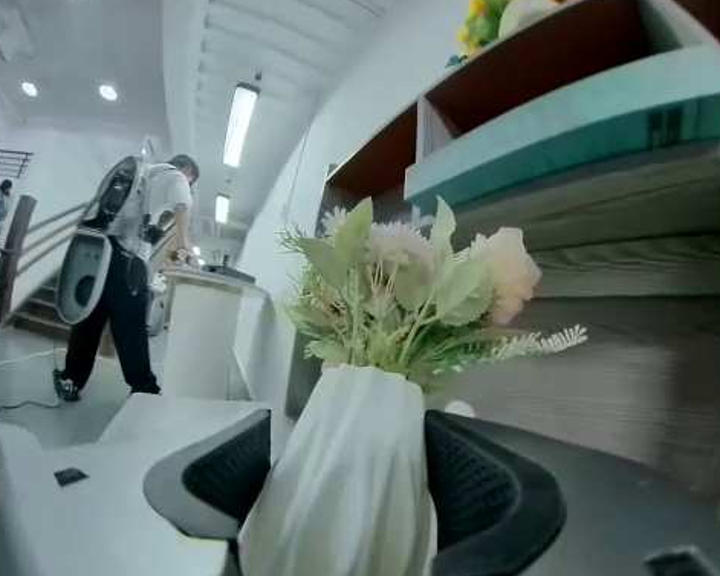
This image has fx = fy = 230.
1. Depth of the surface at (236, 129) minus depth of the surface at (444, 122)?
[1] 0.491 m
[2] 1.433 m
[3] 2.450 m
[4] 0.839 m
[2]
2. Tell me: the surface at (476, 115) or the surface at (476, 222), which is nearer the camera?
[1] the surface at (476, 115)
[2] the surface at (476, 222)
[2]
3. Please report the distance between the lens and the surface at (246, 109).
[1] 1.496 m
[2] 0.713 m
[1]
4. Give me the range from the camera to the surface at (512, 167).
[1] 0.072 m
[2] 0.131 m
[2]
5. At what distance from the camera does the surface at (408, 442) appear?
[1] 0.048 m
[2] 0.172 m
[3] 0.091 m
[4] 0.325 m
[3]
